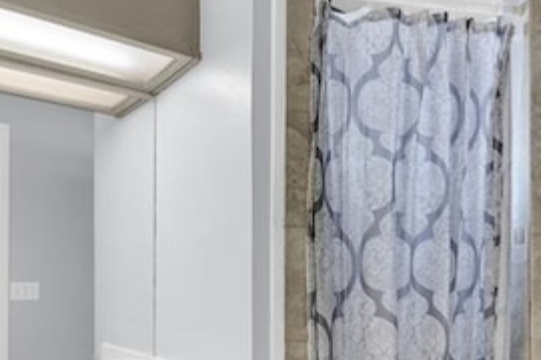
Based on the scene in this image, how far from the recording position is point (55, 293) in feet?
6.06

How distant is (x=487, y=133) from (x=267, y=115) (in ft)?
2.31

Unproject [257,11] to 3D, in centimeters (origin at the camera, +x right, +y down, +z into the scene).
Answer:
(-3, -43, 161)

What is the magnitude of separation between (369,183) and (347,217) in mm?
116

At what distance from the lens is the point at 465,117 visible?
5.80ft

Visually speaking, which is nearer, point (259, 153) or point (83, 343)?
point (259, 153)

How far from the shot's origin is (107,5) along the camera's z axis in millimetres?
1695

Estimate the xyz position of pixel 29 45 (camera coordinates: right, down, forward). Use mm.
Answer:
(-680, -369, 1798)

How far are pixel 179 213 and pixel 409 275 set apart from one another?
75 cm

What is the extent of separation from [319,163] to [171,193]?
1.91ft

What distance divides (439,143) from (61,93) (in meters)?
1.21

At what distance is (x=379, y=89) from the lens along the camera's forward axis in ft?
5.58

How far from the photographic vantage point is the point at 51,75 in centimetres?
180

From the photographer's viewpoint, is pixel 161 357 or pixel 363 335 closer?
pixel 363 335

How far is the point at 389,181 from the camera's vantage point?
1.64m

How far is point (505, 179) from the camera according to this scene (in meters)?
1.74

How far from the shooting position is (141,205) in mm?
2009

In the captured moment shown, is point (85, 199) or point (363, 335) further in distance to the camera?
point (85, 199)

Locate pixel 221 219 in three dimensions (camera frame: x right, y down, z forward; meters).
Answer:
(-0.13, 0.12, 1.65)

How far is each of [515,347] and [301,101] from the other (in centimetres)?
101

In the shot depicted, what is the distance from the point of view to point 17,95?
1904mm
